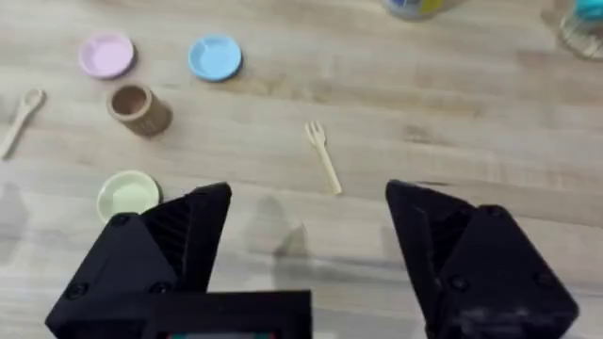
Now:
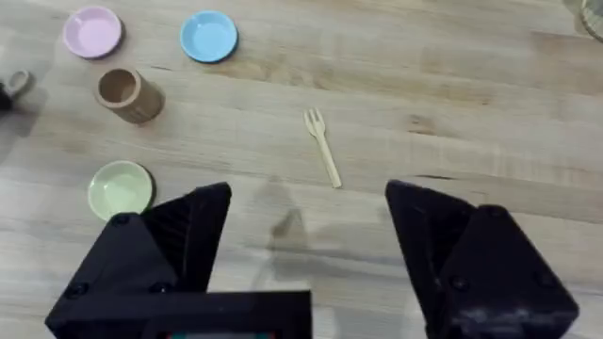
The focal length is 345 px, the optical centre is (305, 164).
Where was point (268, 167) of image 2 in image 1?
[271, 176]
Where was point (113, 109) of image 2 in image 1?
[124, 122]
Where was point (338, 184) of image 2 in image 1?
[339, 191]
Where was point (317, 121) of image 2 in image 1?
[317, 131]
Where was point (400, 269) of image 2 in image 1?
[403, 273]
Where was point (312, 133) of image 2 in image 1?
[312, 143]
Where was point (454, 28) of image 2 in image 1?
[444, 47]
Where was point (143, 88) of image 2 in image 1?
[153, 101]
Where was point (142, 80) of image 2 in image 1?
[152, 95]
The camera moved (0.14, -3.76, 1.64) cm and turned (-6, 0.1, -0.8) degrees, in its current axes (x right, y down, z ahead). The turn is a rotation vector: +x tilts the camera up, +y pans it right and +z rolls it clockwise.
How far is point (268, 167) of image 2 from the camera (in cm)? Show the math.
In image 1: (271, 176)
Lens distortion: small
Corrected for the turn = (271, 176) rotated by (6, -0.1, 0.8) degrees = (270, 139)
Disparity in y = 139 - 167 = -28 px
Pixels from centre = 139 - 164 = -25 px
Depth = (focal length · move down - pixels from centre · move ahead) / disparity = (345 · (-3.76) - (-25) · 1.64) / (-28) = (-1297.2 - (-41)) / (-28) = -1256.2 / (-28) = 44.9 cm
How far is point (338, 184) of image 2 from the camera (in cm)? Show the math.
In image 1: (339, 191)
Lens distortion: small
Corrected for the turn = (339, 191) rotated by (6, -0.1, 0.8) degrees = (338, 155)
Disparity in y = 155 - 184 = -29 px
Pixels from centre = 155 - 164 = -9 px
Depth = (focal length · move down - pixels from centre · move ahead) / disparity = (345 · (-3.76) - (-9) · 1.64) / (-29) = (-1297.2 - (-14.76)) / (-29) = -1282.44 / (-29) = 44.2 cm
